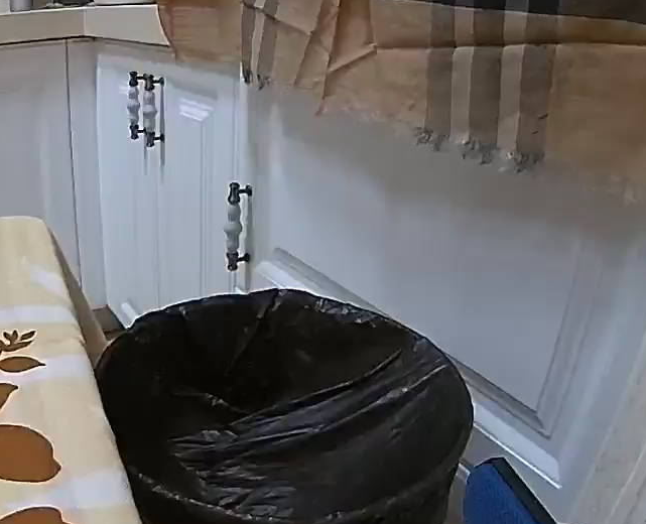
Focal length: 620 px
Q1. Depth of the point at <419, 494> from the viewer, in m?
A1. Approximately 0.342 m

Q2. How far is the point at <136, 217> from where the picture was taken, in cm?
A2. Approximately 113.7 cm

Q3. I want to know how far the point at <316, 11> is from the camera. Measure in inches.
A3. Approximately 20.3 in

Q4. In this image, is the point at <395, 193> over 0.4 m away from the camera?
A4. Yes

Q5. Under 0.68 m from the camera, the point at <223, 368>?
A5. Yes

